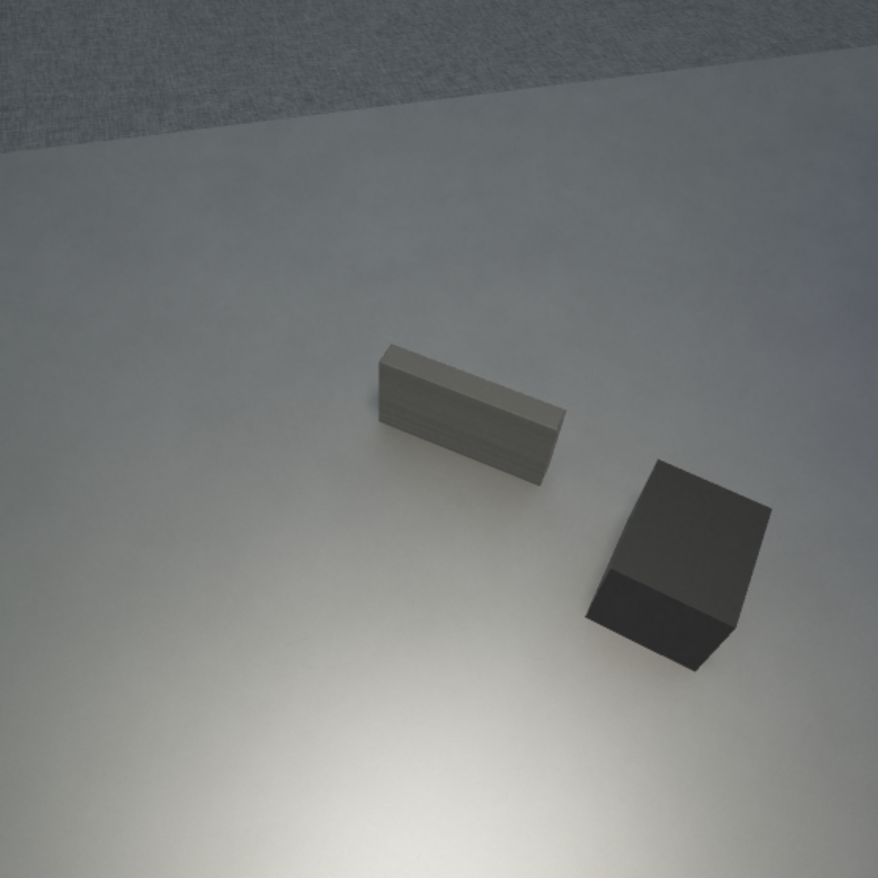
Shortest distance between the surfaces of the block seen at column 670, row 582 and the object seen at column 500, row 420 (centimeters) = 4 centimetres
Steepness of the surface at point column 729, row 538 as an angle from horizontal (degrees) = 0°
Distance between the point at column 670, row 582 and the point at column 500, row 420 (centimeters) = 10 centimetres
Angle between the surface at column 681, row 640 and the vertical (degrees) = 0°
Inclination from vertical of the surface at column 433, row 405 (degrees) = 0°
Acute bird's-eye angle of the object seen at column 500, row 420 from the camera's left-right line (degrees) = 24°
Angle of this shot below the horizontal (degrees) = 53°
